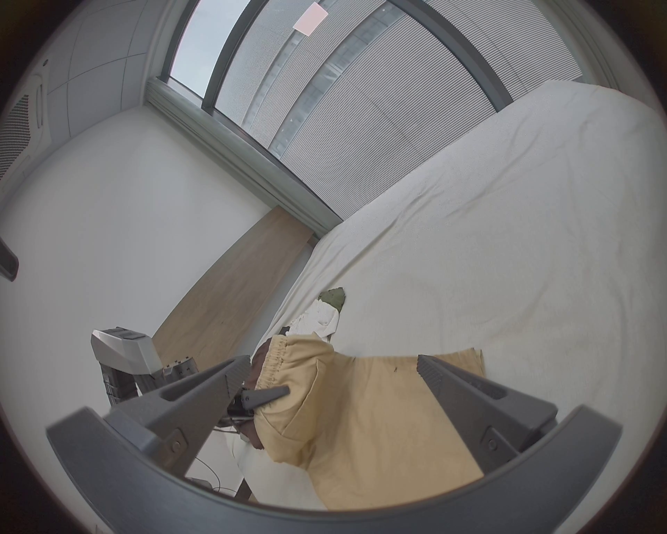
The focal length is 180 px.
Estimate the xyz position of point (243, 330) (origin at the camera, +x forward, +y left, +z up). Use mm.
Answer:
(917, 500, -342)

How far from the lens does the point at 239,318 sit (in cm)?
93.0

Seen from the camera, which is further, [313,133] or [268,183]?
[268,183]

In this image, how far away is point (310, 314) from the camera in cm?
57.5

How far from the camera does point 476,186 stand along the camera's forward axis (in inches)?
14.91

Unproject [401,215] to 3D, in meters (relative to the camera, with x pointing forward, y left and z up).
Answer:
(0.629, -0.253, 0.197)

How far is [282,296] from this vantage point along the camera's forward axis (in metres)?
1.157

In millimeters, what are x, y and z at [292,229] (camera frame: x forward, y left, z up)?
(1408, 322, 310)

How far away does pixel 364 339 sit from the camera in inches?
14.82

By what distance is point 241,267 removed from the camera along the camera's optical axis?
1.060m

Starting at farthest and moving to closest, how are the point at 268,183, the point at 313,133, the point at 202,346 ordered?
the point at 268,183 > the point at 313,133 > the point at 202,346

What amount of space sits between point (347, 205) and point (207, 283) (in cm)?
110.7

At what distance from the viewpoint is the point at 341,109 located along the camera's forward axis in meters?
0.904

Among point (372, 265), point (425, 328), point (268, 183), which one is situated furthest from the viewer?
point (268, 183)

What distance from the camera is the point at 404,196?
29.13 inches

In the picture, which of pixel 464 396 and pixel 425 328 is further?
pixel 425 328

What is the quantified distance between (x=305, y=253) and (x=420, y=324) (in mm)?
1282

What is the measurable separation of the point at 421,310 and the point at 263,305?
95.0cm

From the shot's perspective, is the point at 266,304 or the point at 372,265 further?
the point at 266,304

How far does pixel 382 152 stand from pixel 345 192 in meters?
0.402

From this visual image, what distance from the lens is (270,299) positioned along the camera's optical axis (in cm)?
109.6

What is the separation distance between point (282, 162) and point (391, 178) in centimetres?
84.9

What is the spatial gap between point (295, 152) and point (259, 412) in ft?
4.852
